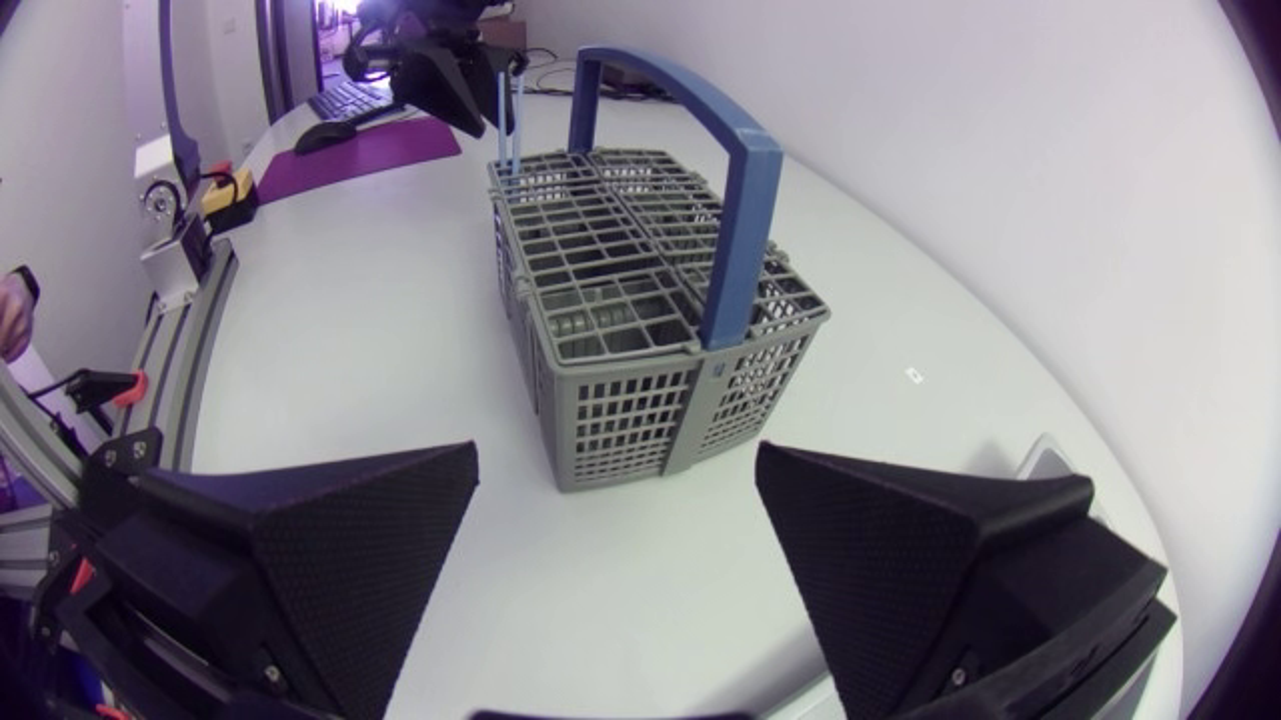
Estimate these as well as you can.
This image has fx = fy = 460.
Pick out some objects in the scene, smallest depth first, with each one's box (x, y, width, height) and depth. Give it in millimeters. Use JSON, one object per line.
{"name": "black computer mouse", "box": [294, 122, 64, 34], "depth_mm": 616}
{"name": "purple mat", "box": [258, 118, 202, 86], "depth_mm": 640}
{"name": "keyboard", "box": [306, 80, 88, 42], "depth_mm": 818}

